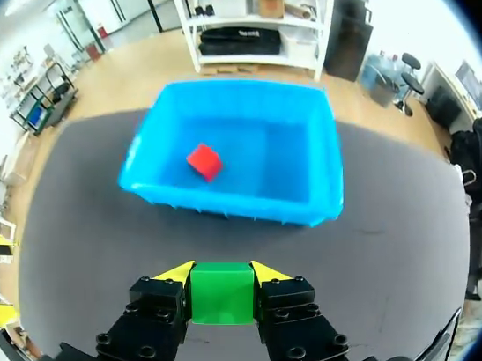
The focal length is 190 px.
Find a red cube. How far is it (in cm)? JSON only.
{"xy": [204, 160], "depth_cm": 21.7}
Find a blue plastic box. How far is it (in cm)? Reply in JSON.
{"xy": [316, 175], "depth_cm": 20.5}
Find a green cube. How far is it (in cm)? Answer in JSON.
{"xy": [221, 292], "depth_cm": 8.8}
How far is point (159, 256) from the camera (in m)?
0.22
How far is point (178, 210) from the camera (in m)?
0.23
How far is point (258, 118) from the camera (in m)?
0.26
